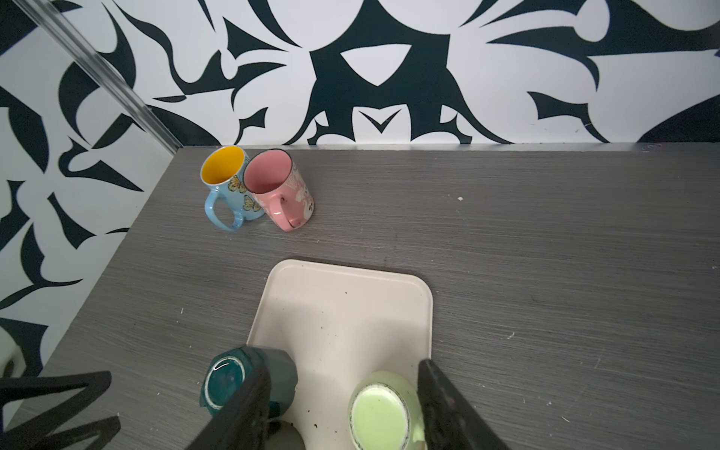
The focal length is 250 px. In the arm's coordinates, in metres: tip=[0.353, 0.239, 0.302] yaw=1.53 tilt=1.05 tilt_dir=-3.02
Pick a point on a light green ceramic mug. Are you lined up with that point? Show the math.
Light green ceramic mug: at (383, 408)
Spot straight below the gripper: (390, 386)
Error right in the picture ≈ -0.007 m
Error up in the picture ≈ -0.017 m
Picture right, in the arm's axes = (cos(yaw), sin(yaw)) = (cos(1.53), sin(1.53)) = (0.041, 0.999)
Picture up, in the arm's axes = (-sin(yaw), cos(yaw)) = (-0.999, 0.041)
Move = error right × picture right + error up × picture up = -0.007 × (0.041, 0.999) + (-0.017) × (-0.999, 0.041) = (0.017, -0.008) m
Goal = tip + move = (0.353, 0.239) + (0.017, -0.008) = (0.370, 0.231) m
Distance to move = √(0.017² + (-0.008)²) = 0.019 m
Lined up (within 0.02 m)? 0.019 < 0.02, so yes
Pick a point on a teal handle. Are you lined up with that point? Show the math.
Teal handle: at (213, 194)
Spot straight below the gripper: (390, 386)
Error right in the picture ≈ -0.267 m
Error up in the picture ≈ 0.264 m
Picture right, in the arm's axes = (cos(yaw), sin(yaw)) = (cos(1.53), sin(1.53)) = (0.041, 0.999)
Picture up, in the arm's axes = (-sin(yaw), cos(yaw)) = (-0.999, 0.041)
Move = error right × picture right + error up × picture up = -0.267 × (0.041, 0.999) + 0.264 × (-0.999, 0.041) = (-0.275, -0.256) m
Goal = tip + move = (0.353, 0.239) + (-0.275, -0.256) = (0.078, -0.017) m
Distance to move = √((-0.275)² + (-0.256)²) = 0.376 m
Lined up (within 0.02 m)? 0.376 ≥ 0.02, so no
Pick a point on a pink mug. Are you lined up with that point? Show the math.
Pink mug: at (281, 194)
Spot straight below the gripper: (390, 386)
Error right in the picture ≈ -0.141 m
Error up in the picture ≈ 0.241 m
Picture right, in the arm's axes = (cos(yaw), sin(yaw)) = (cos(1.53), sin(1.53)) = (0.041, 0.999)
Picture up, in the arm's axes = (-sin(yaw), cos(yaw)) = (-0.999, 0.041)
Move = error right × picture right + error up × picture up = -0.141 × (0.041, 0.999) + 0.241 × (-0.999, 0.041) = (-0.247, -0.131) m
Goal = tip + move = (0.353, 0.239) + (-0.247, -0.131) = (0.106, 0.108) m
Distance to move = √((-0.247)² + (-0.131)²) = 0.280 m
Lined up (within 0.02 m)? 0.280 ≥ 0.02, so no
